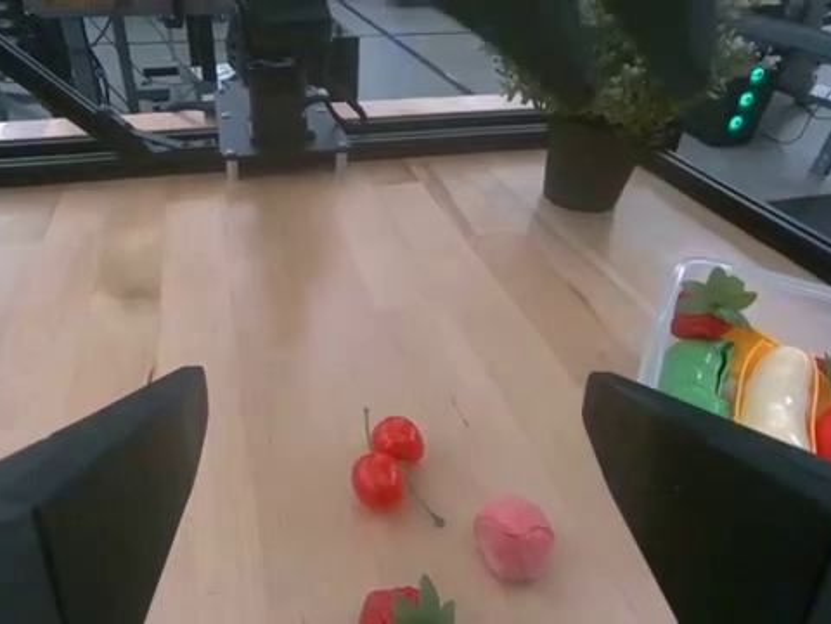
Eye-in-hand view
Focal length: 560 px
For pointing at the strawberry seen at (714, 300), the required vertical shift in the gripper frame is down.
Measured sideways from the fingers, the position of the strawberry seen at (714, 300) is 19.3 cm to the right.
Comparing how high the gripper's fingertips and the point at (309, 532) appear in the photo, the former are higher.
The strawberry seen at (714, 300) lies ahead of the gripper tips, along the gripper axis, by 19.4 cm.
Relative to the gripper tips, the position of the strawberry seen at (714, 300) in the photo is higher.
